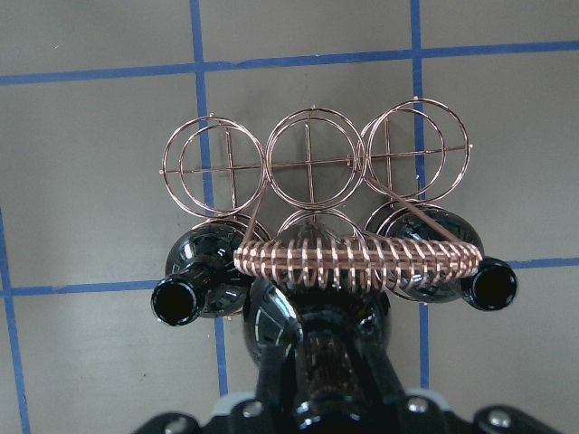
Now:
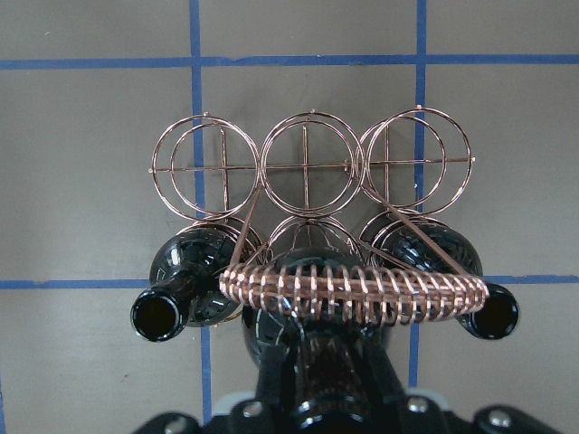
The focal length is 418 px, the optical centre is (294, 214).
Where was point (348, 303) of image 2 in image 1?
[352, 272]
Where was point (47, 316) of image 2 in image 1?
[66, 320]
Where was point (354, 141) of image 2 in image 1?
[355, 135]
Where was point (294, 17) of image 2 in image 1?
[291, 20]
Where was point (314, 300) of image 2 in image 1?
[321, 270]
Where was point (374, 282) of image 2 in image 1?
[375, 252]
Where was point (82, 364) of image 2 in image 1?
[102, 365]
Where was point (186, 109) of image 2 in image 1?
[192, 114]
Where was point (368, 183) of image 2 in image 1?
[370, 175]
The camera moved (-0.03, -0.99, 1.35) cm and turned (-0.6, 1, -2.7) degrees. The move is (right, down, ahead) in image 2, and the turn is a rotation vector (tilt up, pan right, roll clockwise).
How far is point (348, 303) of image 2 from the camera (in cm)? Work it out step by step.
Match in image 1: (352, 272)
Lens distortion: small
With the camera's turn undone = (352, 272) rotated by (0.6, -1, 2.7) degrees = (342, 270)
Parallax in y = 270 - 303 = -33 px
Pixels from centre = 270 - 214 = 56 px
Depth = (focal length · move down - pixels from centre · move ahead) / parallax = (418 · (-0.99) - 56 · 1.35) / (-33) = (-413.82 - 75.6) / (-33) = -489.42 / (-33) = 14.8 cm
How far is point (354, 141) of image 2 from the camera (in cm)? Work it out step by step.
Match in image 1: (355, 135)
Lens distortion: small
With the camera's turn undone = (355, 135) rotated by (0.6, -1, 2.7) degrees = (351, 133)
Parallax in y = 133 - 141 = -8 px, too small to triangulate
Depth by eye ≈ 44.8 cm
